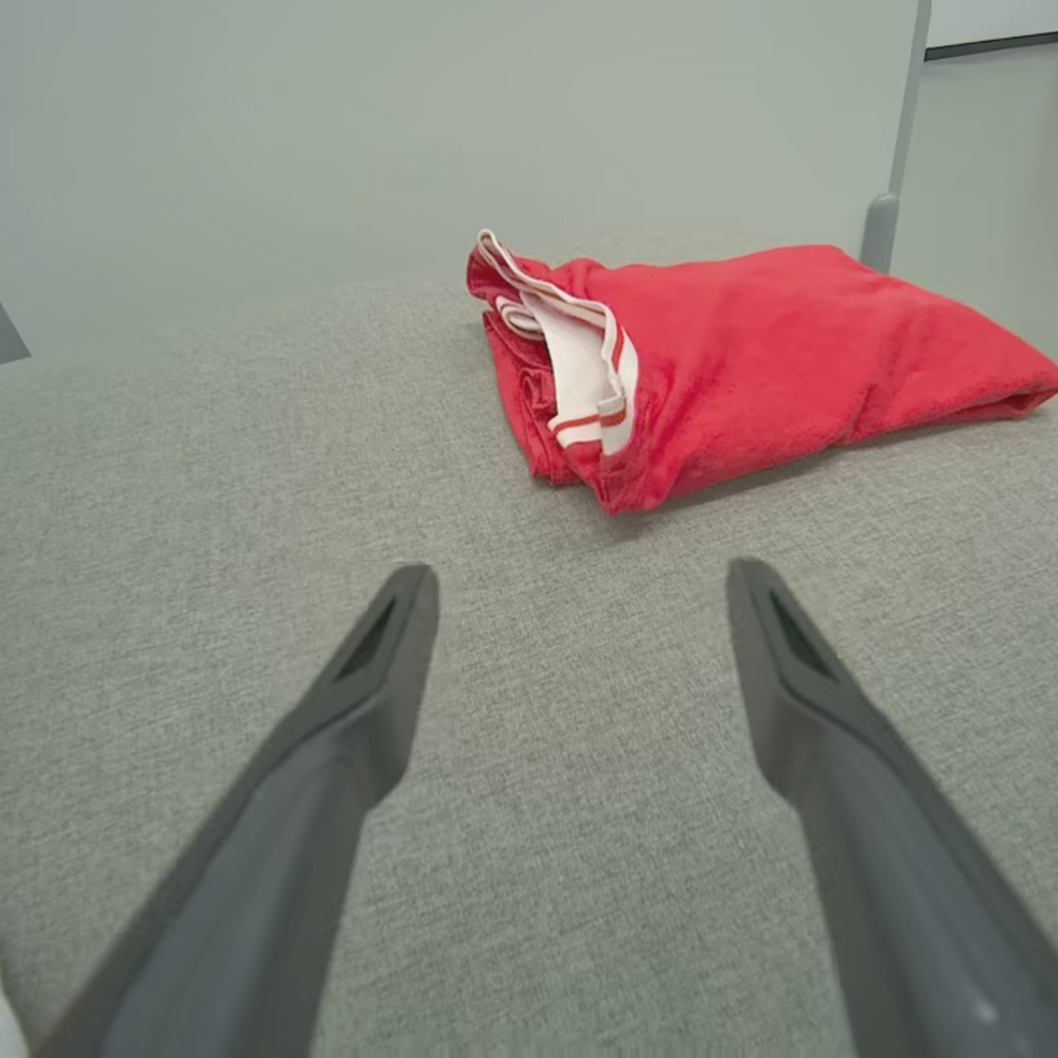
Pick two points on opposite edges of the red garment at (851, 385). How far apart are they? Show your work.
Real size ≈ 22.6 cm
Opposite edges: (497, 370), (1053, 394)
Size in the image = sqrt((1053 - 497)^2 + (394 - 370)^2) = 557 px
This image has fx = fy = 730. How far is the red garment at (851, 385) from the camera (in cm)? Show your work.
Distance from the camera = focal length * real size / size in the image = 730 * 22.6 / 557 = 29.6 cm
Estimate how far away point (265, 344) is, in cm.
37.7
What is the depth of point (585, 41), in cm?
67.9
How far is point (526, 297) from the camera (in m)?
0.318
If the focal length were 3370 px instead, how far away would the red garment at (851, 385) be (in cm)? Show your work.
Distance from the camera = focal length * real size / size in the image = 3370 * 22.6 / 557 = 136.7 cm
